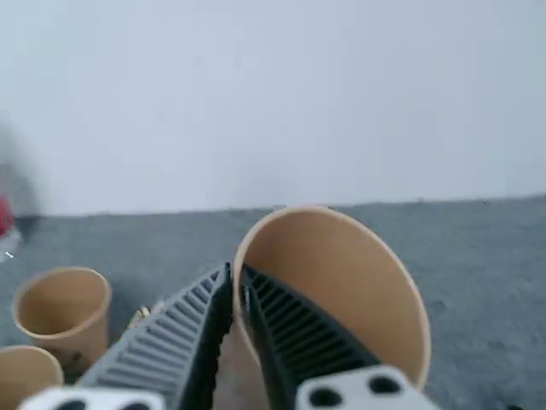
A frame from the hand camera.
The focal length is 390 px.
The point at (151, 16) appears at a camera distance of 15.7 inches.
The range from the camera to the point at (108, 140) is 19.0 inches.
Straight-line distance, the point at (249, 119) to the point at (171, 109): 3.8 inches.
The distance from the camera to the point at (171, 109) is 18.3 inches.
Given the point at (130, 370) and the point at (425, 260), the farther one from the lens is the point at (425, 260).
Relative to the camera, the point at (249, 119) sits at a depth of 19.2 inches.
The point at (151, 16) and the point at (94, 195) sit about 9.9 inches from each other.
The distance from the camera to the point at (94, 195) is 20.9 inches.
